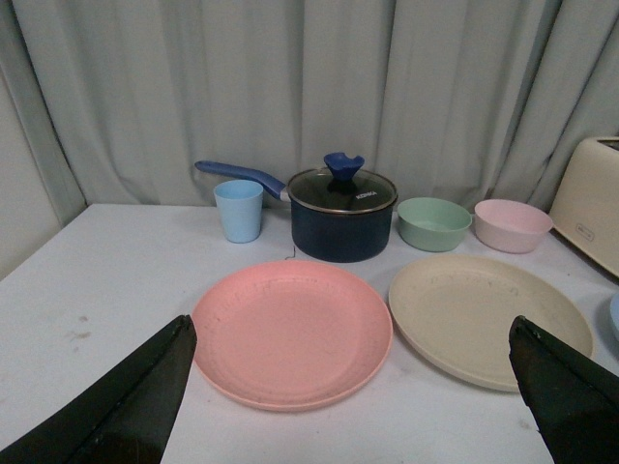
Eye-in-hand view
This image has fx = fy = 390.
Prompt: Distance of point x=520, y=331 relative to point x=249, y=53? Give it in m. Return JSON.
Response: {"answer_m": 0.565}

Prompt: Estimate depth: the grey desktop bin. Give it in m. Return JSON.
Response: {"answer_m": null}

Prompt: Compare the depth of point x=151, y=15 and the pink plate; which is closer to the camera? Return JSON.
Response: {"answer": "pink plate"}

